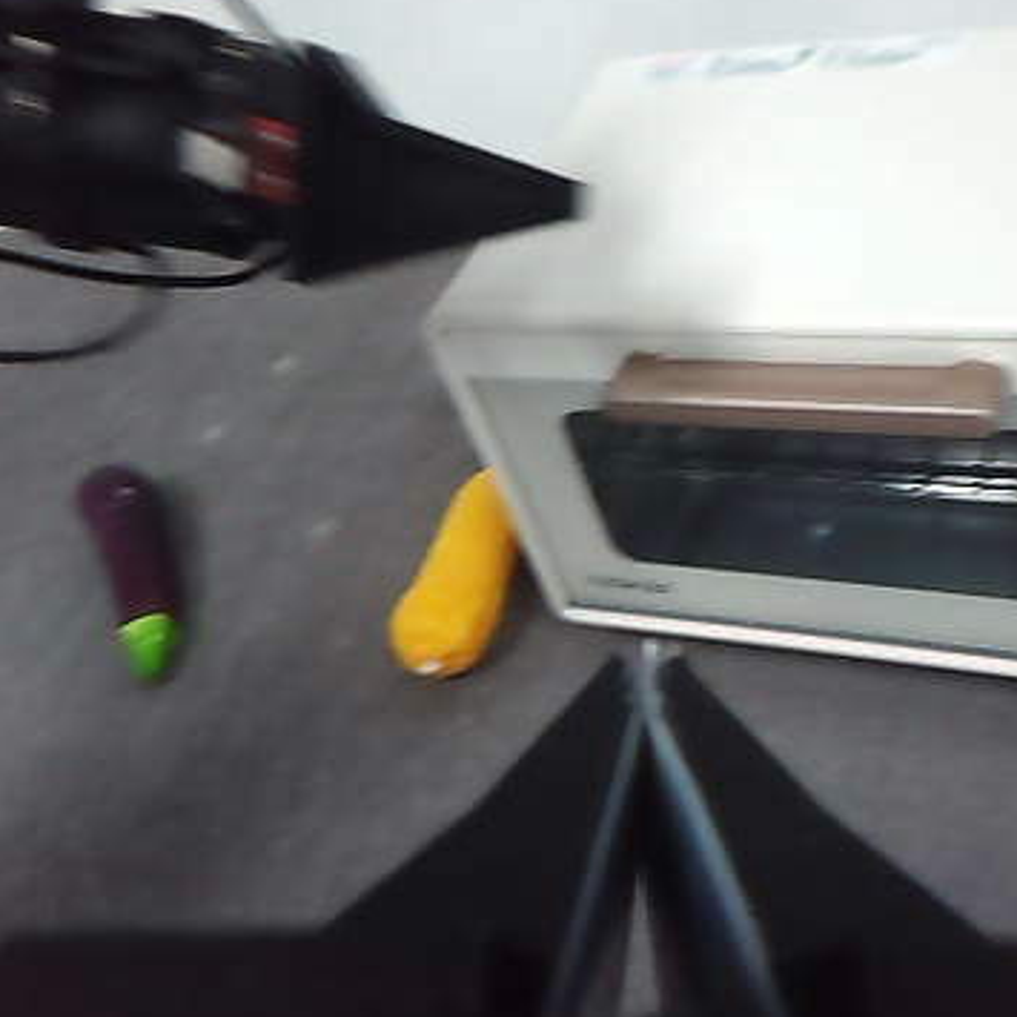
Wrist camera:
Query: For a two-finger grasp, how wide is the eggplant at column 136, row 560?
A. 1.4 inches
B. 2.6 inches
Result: A.
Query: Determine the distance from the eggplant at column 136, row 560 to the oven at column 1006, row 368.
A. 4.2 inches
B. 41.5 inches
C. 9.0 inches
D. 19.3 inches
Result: D.
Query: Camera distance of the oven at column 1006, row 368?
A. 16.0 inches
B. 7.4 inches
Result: A.
